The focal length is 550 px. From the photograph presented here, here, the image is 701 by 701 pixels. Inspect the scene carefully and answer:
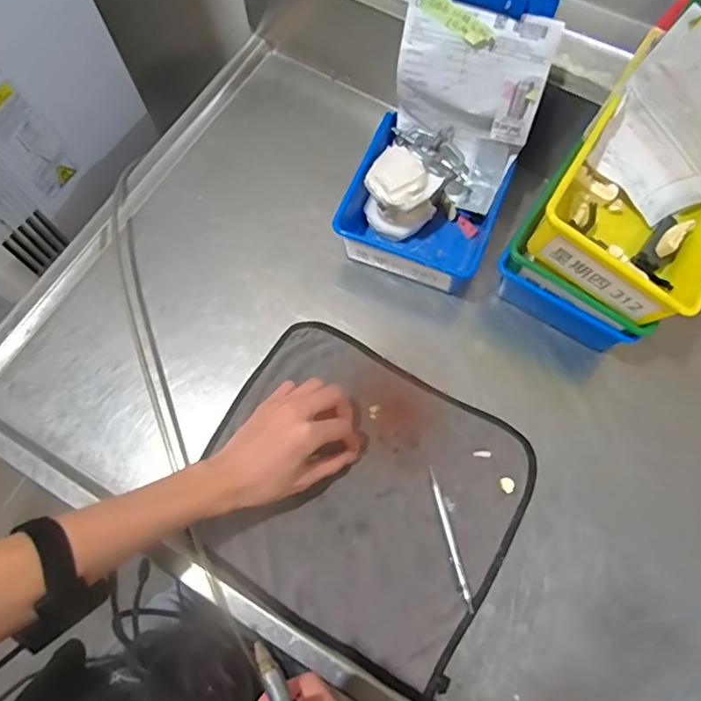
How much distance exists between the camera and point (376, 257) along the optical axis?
58.8cm

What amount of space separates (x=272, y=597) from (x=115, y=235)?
1.401 ft

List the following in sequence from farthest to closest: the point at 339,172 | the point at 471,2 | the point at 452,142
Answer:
the point at 339,172 → the point at 452,142 → the point at 471,2

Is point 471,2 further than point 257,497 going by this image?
Yes

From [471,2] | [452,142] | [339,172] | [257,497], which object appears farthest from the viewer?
[339,172]

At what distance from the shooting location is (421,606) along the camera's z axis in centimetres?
49.5

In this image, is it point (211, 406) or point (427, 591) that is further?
point (211, 406)

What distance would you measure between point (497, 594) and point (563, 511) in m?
0.10

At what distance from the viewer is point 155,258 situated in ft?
2.06

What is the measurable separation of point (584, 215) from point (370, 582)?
40.8 centimetres

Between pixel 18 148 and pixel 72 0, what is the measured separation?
170mm

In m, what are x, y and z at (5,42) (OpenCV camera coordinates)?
(-0.350, -0.312, 0.579)

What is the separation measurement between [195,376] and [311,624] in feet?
0.90

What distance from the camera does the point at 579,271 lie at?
0.49m

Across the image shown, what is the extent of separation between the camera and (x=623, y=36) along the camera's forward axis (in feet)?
1.73

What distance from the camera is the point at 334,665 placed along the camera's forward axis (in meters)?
0.48

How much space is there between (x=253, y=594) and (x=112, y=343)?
301mm

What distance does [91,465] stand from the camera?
1.795 feet

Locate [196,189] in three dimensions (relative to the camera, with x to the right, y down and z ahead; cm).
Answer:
(-18.0, -18.7, 65.3)

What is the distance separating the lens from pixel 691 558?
50.3 centimetres

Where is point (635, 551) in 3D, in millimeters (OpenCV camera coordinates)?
(271, 191, 506)

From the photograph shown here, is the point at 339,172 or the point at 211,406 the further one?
the point at 339,172

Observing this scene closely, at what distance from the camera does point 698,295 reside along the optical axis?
0.46m
